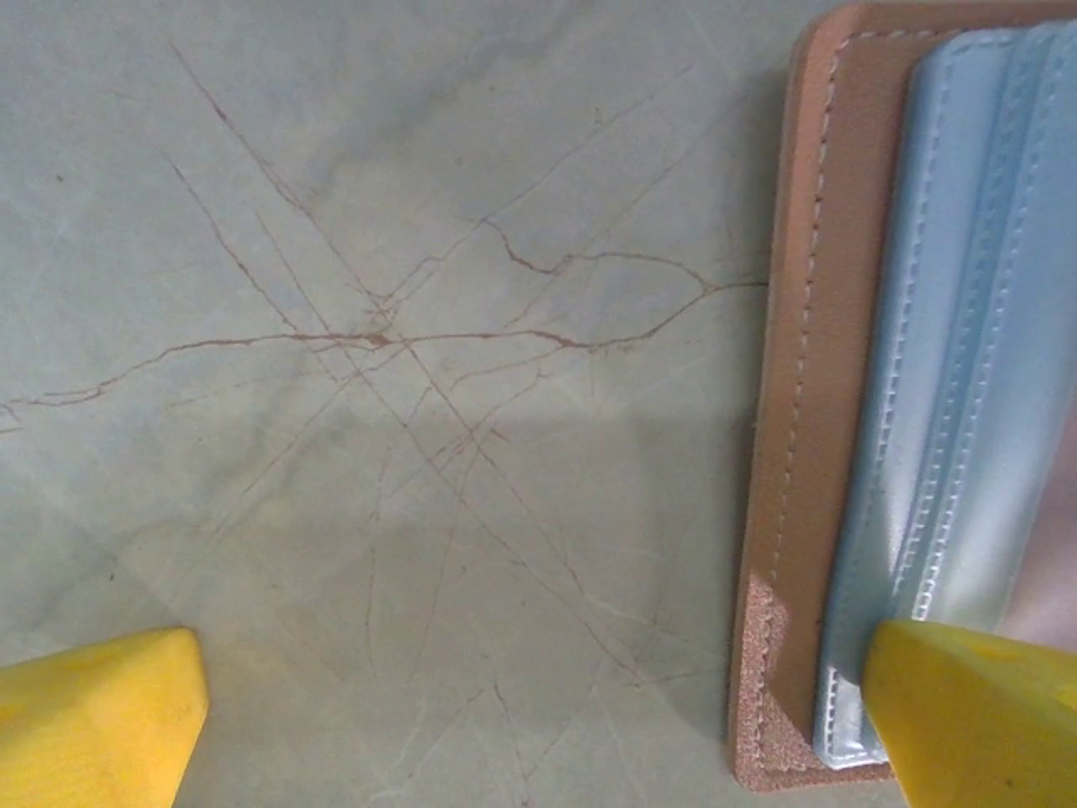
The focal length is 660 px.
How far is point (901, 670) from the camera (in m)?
0.085
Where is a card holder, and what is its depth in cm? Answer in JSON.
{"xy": [973, 357], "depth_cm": 7.1}
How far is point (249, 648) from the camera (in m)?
0.092
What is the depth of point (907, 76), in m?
0.067
